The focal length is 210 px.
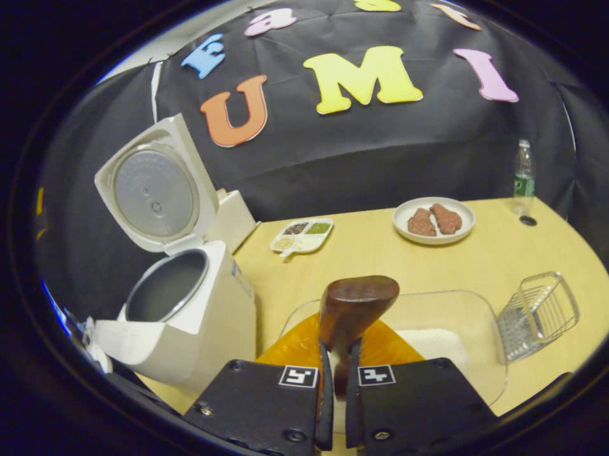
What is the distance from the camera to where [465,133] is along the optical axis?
0.427 m

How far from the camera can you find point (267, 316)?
1.080ft

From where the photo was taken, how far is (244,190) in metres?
0.786

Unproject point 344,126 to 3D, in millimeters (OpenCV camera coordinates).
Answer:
(115, -369, 569)

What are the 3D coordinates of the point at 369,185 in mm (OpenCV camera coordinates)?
(207, -159, 626)

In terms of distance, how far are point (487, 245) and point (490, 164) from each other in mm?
397

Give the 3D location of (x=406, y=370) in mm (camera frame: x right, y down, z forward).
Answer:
(38, 65, 54)

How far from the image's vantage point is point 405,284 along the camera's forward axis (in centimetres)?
29.7

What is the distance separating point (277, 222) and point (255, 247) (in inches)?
6.40

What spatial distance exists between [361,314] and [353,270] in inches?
12.39

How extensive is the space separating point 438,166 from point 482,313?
0.525m

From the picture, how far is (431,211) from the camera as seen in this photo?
0.456 meters

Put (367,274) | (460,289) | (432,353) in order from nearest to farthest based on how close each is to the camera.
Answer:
1. (432,353)
2. (460,289)
3. (367,274)

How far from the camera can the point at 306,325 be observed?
4.64 inches

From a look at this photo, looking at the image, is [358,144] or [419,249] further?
[358,144]

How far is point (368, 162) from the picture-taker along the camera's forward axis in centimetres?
59.4

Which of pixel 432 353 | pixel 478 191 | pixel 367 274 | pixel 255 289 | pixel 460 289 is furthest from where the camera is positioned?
pixel 478 191

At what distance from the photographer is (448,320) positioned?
0.199 meters

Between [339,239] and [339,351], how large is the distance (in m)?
0.417

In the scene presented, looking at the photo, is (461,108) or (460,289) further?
(461,108)

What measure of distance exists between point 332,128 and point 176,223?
54.2 centimetres

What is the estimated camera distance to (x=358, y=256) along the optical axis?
1.345ft
